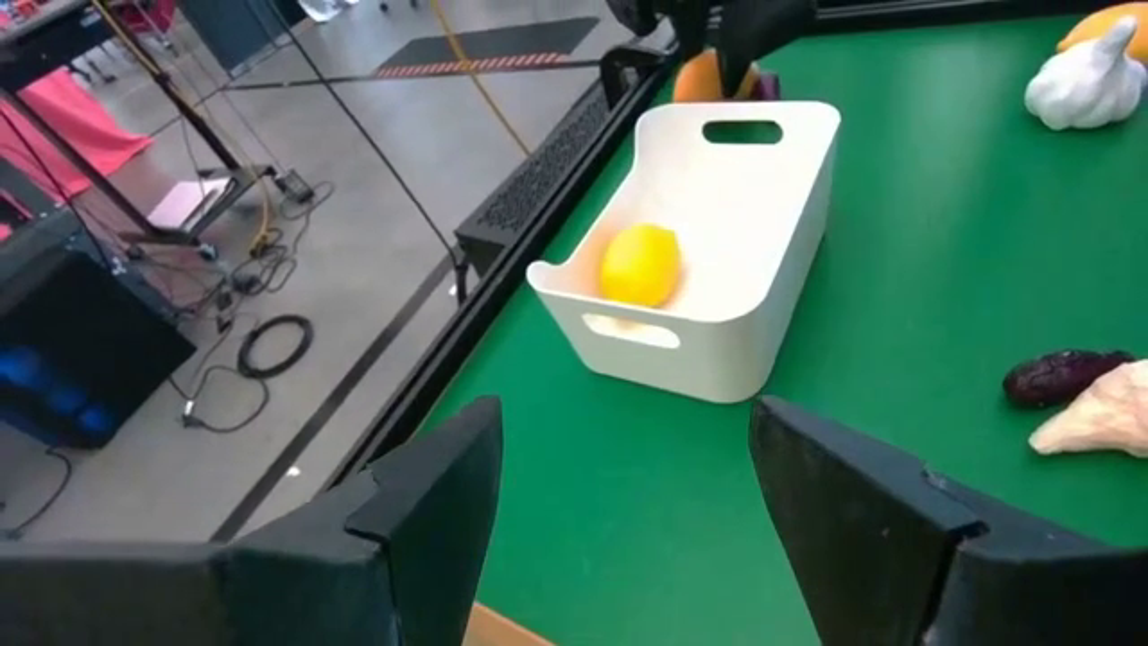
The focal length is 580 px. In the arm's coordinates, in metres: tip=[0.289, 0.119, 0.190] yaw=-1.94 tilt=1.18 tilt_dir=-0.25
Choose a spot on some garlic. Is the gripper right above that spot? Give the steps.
Garlic: at (1082, 96)
Going straight down, the gripper lands: below the picture
Offset right in the picture ~ 0.289 m
Offset up in the picture ~ 0.312 m
Picture right, in the arm's axes = (cos(yaw), sin(yaw)) = (cos(-1.94), sin(-1.94)) = (-0.361, -0.933)
Picture up, in the arm's axes = (-sin(yaw), cos(yaw)) = (0.933, -0.361)
Move = offset right * picture right + offset up * picture up = 0.289 * (-0.361, -0.933) + 0.312 * (0.933, -0.361) = (0.187, -0.382) m
New position = tip + move = (0.289, 0.119) + (0.187, -0.382) = (0.476, -0.263) m
Length of the move = sqrt(0.187**2 + (-0.382)**2) = 0.425 m
Lined up (within 0.02 m)? 0.425 >= 0.02, so no
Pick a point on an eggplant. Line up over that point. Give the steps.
Eggplant: at (1046, 383)
Going straight down, the gripper lands: below the picture
Offset right in the picture ~ 0.169 m
Offset up in the picture ~ 0.115 m
Picture right, in the arm's axes = (cos(yaw), sin(yaw)) = (cos(-1.94), sin(-1.94)) = (-0.361, -0.933)
Picture up, in the arm's axes = (-sin(yaw), cos(yaw)) = (0.933, -0.361)
Move = offset right * picture right + offset up * picture up = 0.169 * (-0.361, -0.933) + 0.115 * (0.933, -0.361) = (0.046, -0.199) m
New position = tip + move = (0.289, 0.119) + (0.046, -0.199) = (0.335, -0.080) m
Length of the move = sqrt(0.046**2 + (-0.199)**2) = 0.204 m
Lined up before moving (within 0.02 m)? 0.204 >= 0.02, so no
